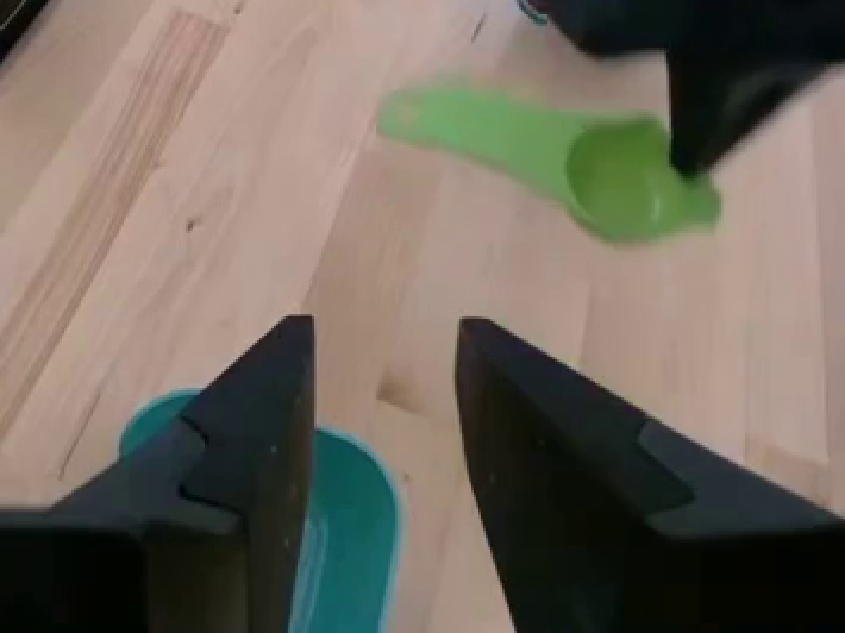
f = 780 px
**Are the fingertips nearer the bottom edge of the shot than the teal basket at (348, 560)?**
no

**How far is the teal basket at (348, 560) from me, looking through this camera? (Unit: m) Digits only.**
0.295

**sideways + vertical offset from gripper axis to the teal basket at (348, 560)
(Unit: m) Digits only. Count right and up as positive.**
(0.003, -0.174)

